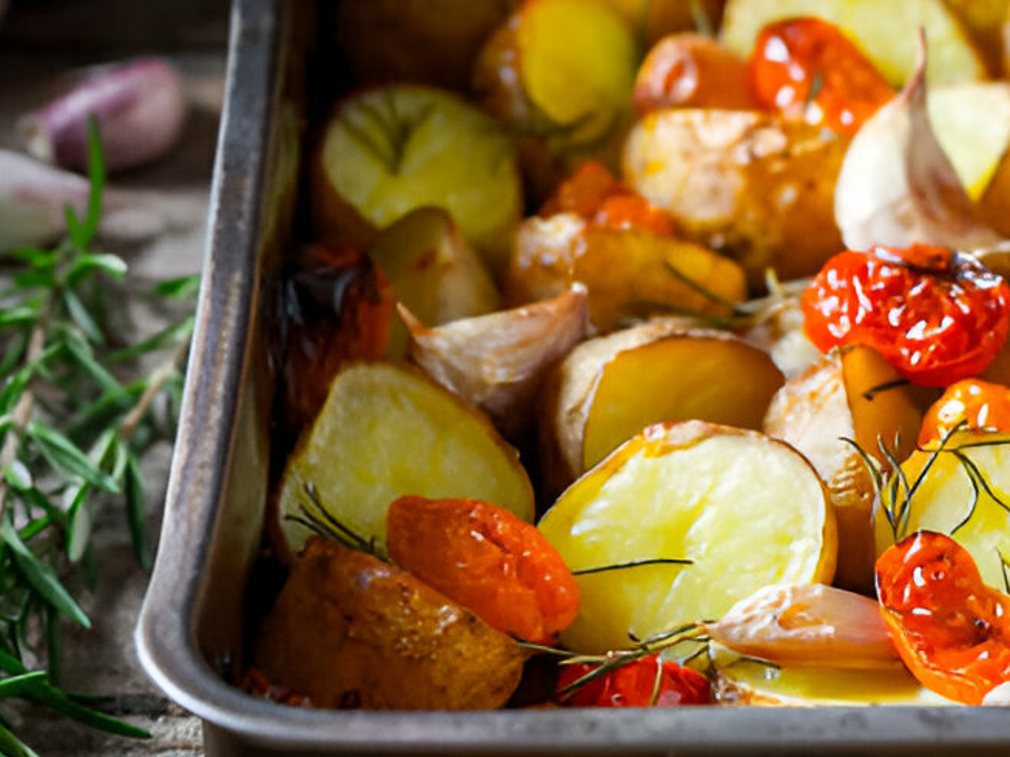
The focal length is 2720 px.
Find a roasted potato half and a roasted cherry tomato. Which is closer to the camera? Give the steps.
Roasted potato half: at (381, 640), depth ≈ 39.0 cm
Roasted cherry tomato: at (912, 310), depth ≈ 43.1 cm
Compare the depths: 39.0 < 43.1
Closer to the camera: roasted potato half
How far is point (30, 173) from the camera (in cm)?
54.7
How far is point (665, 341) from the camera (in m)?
0.44
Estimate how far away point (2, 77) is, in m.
0.60
